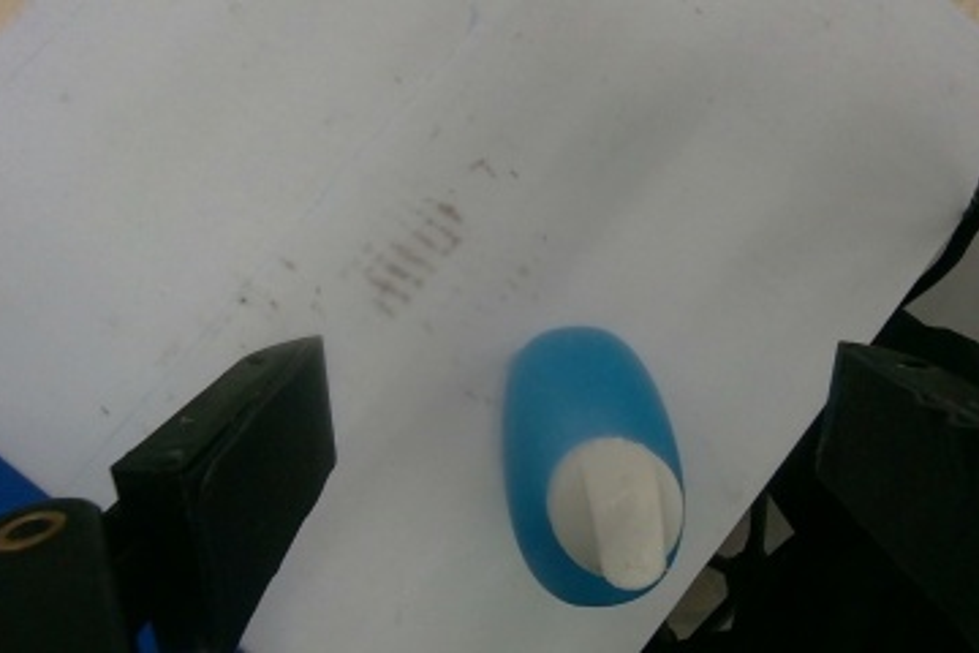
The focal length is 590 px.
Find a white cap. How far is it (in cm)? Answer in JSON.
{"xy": [615, 493], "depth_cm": 13.8}
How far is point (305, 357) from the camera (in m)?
0.091
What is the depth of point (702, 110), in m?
0.356
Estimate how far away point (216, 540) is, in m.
0.066
